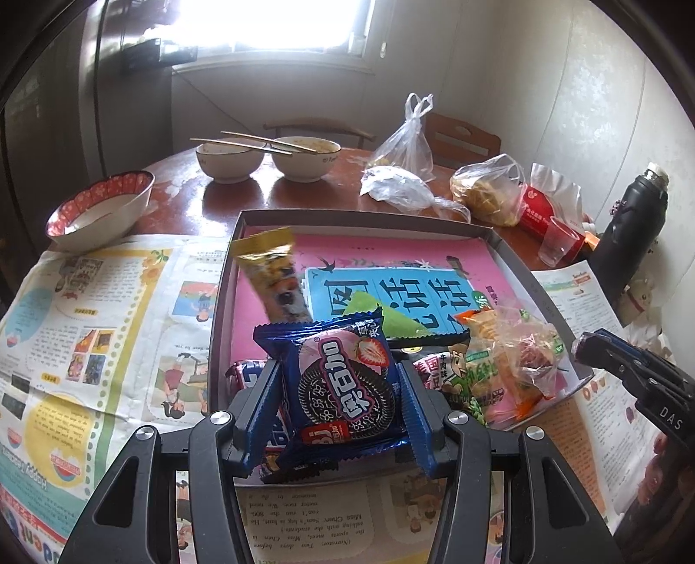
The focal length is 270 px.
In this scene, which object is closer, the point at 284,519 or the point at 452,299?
the point at 284,519

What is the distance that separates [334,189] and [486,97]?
1.28 m

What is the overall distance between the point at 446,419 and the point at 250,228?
0.23 metres

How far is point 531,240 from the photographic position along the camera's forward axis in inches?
16.52

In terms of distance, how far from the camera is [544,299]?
0.23 metres

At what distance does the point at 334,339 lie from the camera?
11.4cm

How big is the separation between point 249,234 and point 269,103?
3.537ft

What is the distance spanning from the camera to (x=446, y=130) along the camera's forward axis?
95.3cm

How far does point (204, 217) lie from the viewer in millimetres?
290

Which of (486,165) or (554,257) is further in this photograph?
(486,165)

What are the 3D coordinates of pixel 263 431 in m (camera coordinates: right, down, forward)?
(-0.027, 0.046, 0.081)

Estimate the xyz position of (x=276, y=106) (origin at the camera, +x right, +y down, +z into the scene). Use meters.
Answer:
(-0.294, -0.847, 0.941)

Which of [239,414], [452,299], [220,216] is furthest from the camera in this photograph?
[220,216]

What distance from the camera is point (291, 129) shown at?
102.1 cm

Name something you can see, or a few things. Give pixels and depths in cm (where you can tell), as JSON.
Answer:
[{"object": "green packet", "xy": [397, 323]}, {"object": "gold snack bar", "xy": [273, 278], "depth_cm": 14.1}, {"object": "red-rimmed bowl", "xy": [100, 208]}, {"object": "blue cookie packet", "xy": [343, 391], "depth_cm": 10.5}, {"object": "grey tray", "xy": [355, 217], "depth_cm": 26.7}]

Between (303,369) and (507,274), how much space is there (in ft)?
0.91

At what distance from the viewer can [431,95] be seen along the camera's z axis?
332 mm

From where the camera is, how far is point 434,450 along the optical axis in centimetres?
6.7
